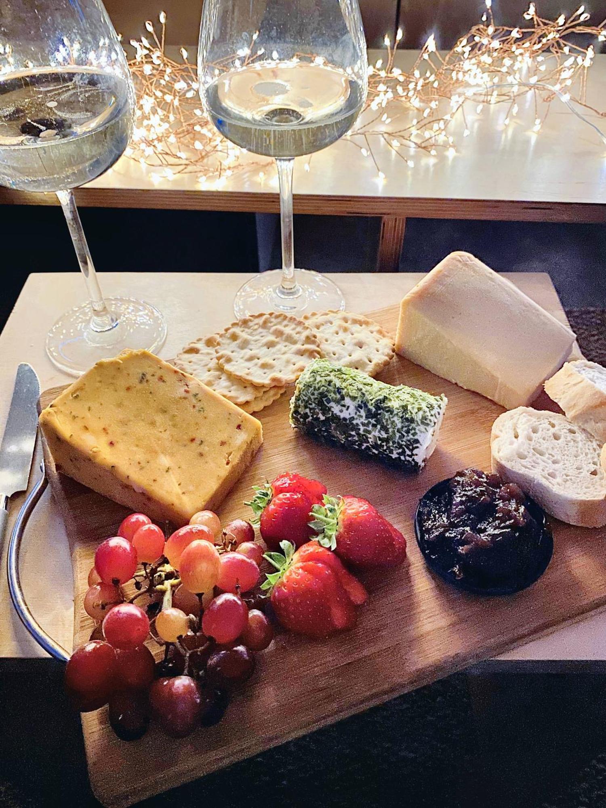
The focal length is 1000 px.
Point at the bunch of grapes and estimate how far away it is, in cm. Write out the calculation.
Location: (175, 619)
Endpoints: (117, 733), (219, 520)
Apparent size = sqrt((219 - 117)^2 + (733 - 520)^2) = 236 px
Actual size: about 9.5 cm
Distance from the camera = focal length * actual size / apparent size = 1000 * 9.5 / 236 = 40.3 cm
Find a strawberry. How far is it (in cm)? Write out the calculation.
Location: (358, 532)
Endpoints: (312, 507), (405, 557)
Apparent size = sqrt((405 - 312)^2 + (557 - 507)^2) = 106 px
Actual size: about 4.5 cm
Distance from the camera = focal length * actual size / apparent size = 1000 * 4.5 / 106 = 42.5 cm
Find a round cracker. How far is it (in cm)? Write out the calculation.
Location: (266, 349)
Endpoints: (216, 351), (319, 346)
Apparent size = sqrt((319 - 216)^2 + (351 - 346)^2) = 103 px
Actual size: about 5.4 cm
Distance from the camera = focal length * actual size / apparent size = 1000 * 5.4 / 103 = 52.4 cm
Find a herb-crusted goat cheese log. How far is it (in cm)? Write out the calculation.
Location: (367, 413)
Endpoints: (295, 389), (437, 436)
Apparent size = sqrt((437 - 295)^2 + (436 - 389)^2) = 150 px
Actual size: about 7.1 cm
Distance from the camera = focal length * actual size / apparent size = 1000 * 7.1 / 150 = 47.3 cm
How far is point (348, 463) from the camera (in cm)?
48.2
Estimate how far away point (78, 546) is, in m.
0.45
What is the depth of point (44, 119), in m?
0.44
